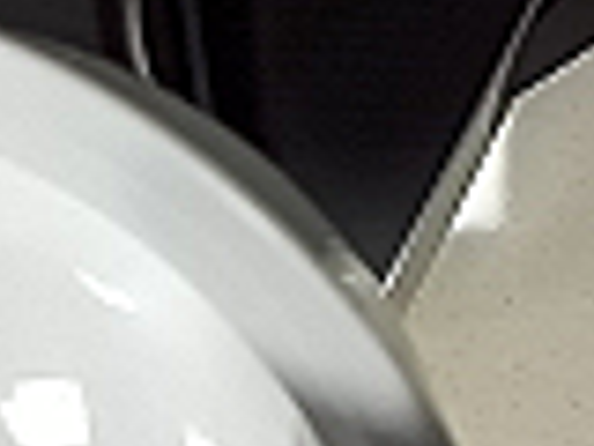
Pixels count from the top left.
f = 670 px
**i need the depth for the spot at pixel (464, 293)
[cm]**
Roughly 72.0 centimetres.

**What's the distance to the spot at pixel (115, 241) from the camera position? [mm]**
The spot at pixel (115, 241) sits about 135 millimetres away.

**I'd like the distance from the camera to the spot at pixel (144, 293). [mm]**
Close to 138 millimetres.

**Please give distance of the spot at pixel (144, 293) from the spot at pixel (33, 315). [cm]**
Around 2.8 centimetres, point to point.

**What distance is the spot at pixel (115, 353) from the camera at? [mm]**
I'd say 144 millimetres.

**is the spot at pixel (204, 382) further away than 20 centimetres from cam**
No.

